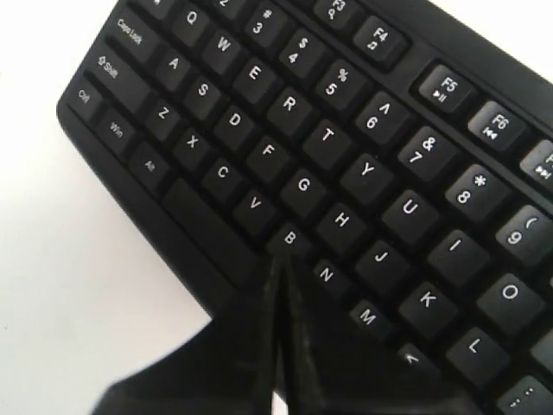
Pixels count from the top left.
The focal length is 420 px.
Q1. Is the keyboard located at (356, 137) less than 100 millimeters away from the gripper tips or not?
A1. yep

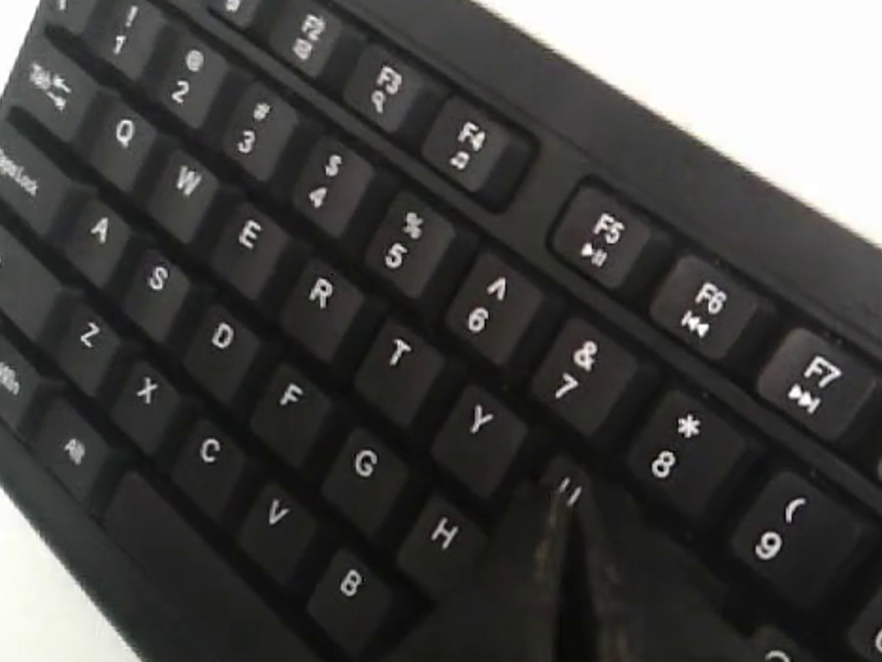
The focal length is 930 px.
Q2. Is the keyboard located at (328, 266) less than 100 millimeters away from the gripper tips or not?
A2. yep

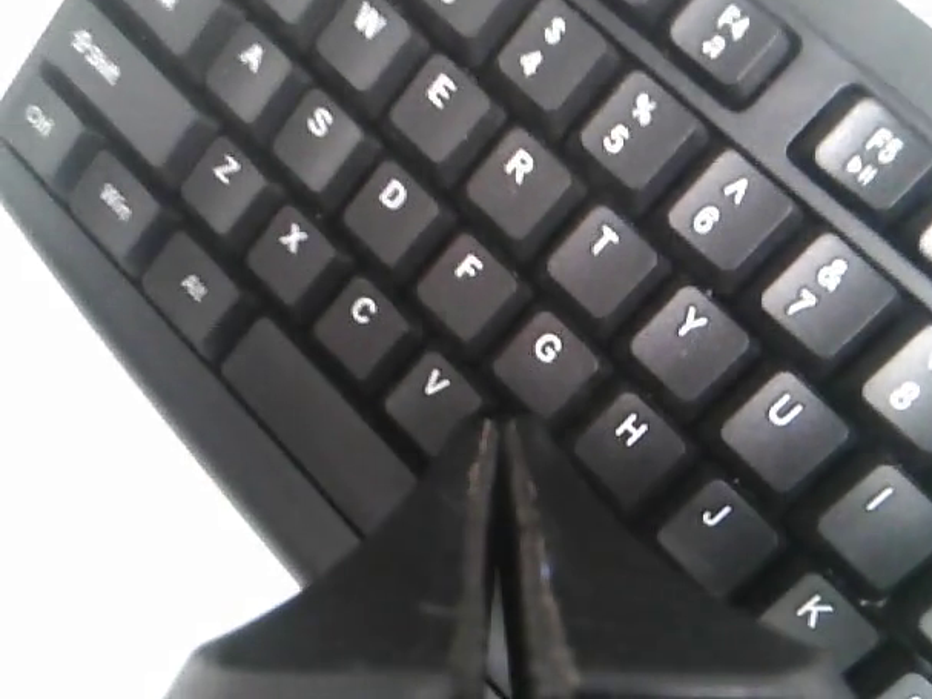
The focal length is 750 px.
Q3. Is the keyboard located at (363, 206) less than 26 millimeters away from the gripper tips or not?
A3. nope

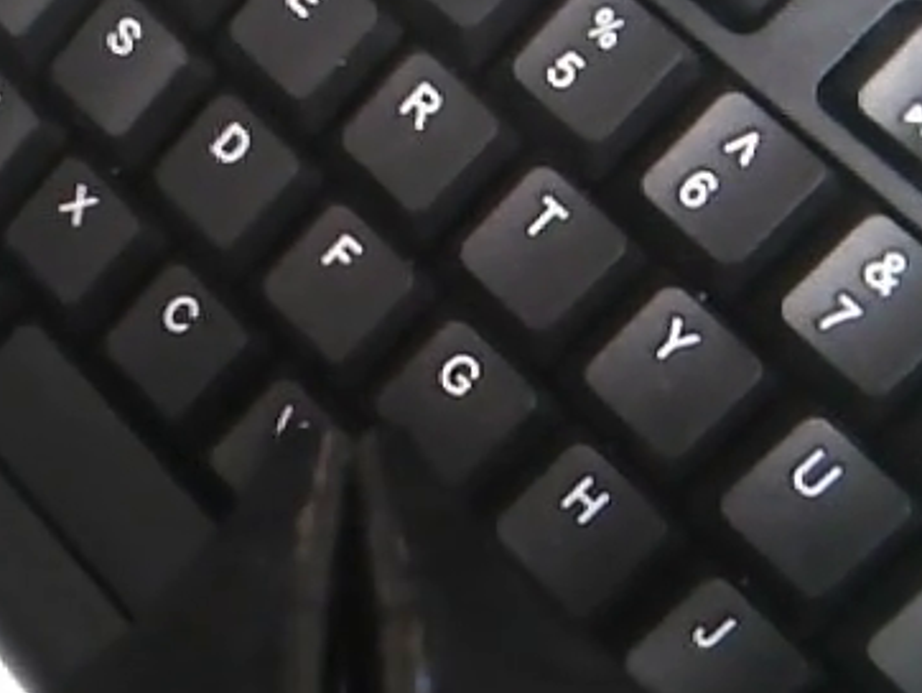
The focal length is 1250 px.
Q4. Is the keyboard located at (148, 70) less than 40 millimeters away from the gripper tips or not?
A4. nope

